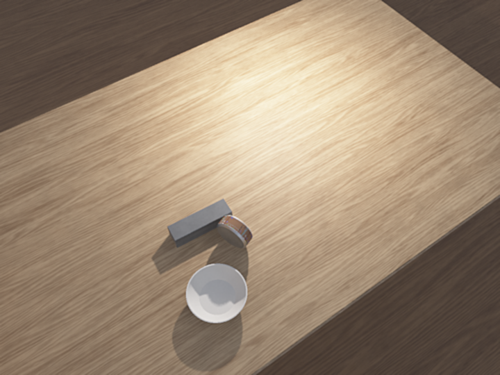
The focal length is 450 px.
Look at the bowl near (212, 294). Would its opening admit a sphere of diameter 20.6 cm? nope
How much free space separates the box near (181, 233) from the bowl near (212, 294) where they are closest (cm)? 9.2 cm
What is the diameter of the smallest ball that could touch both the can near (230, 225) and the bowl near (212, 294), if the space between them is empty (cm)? 5.9 cm
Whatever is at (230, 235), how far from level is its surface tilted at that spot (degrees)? 89 deg
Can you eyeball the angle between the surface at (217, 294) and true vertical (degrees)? 90 deg
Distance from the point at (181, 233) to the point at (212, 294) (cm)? 16.1 cm
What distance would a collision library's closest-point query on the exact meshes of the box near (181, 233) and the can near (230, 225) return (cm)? 0.8 cm
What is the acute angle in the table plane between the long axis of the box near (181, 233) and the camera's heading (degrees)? 59 deg
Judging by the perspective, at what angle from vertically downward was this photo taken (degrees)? 33 deg
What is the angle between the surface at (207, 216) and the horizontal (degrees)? 0 deg
